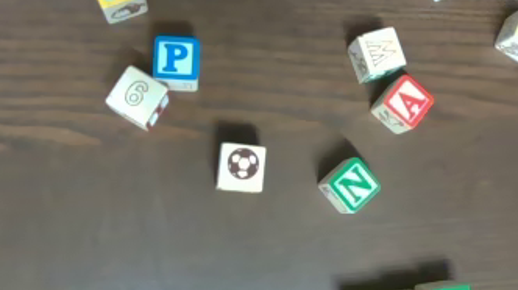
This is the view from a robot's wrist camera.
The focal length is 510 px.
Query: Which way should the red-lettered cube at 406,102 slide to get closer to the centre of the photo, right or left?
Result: left
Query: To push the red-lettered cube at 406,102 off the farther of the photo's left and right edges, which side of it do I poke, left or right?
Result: right
